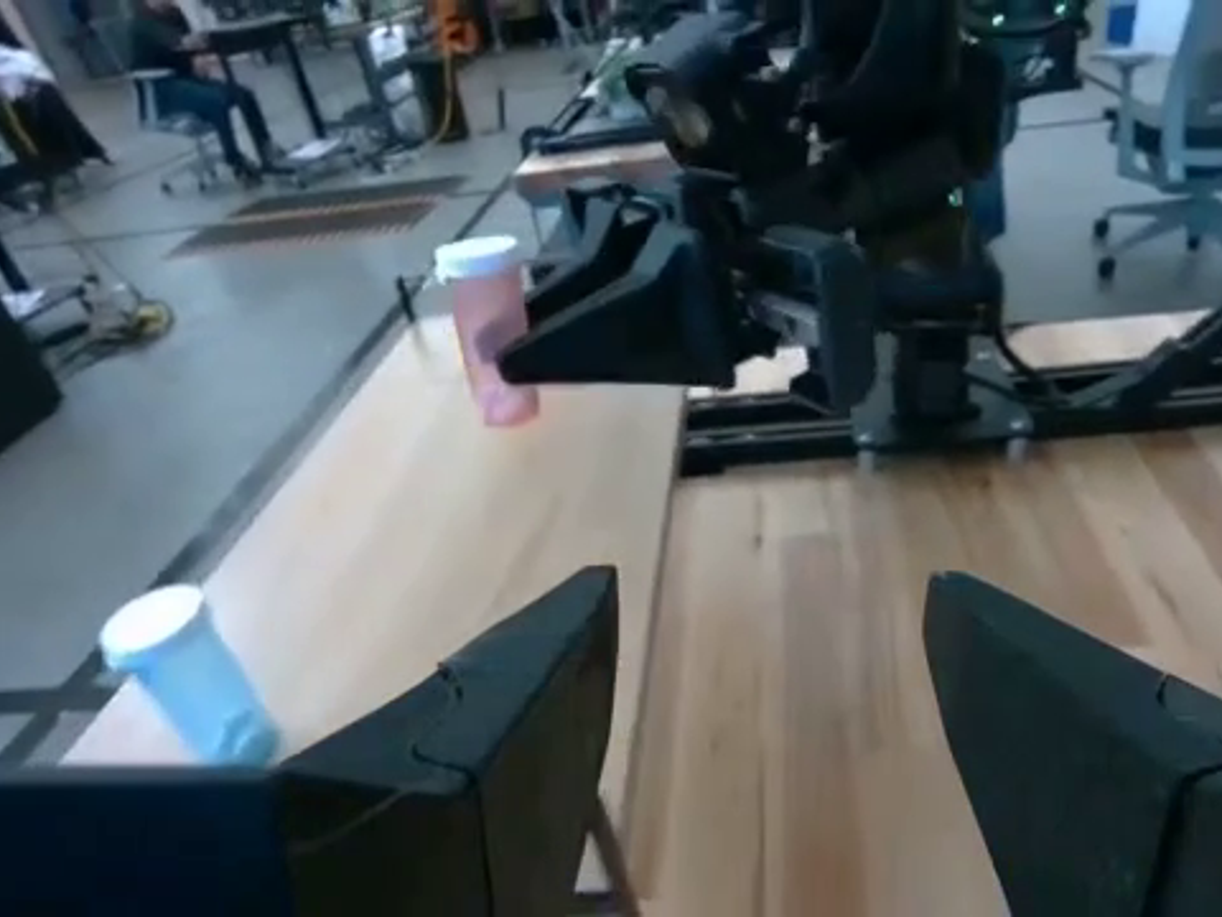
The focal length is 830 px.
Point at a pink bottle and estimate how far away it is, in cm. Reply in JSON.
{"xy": [479, 263], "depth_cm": 26.2}
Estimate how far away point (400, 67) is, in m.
5.321
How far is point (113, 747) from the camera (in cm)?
27.3
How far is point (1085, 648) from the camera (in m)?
0.082
